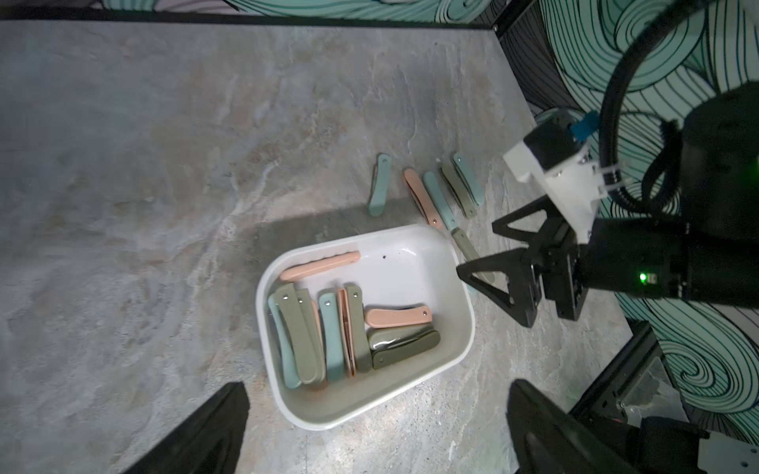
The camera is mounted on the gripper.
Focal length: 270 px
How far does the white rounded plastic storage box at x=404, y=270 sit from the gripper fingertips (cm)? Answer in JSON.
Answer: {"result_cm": 29.5}
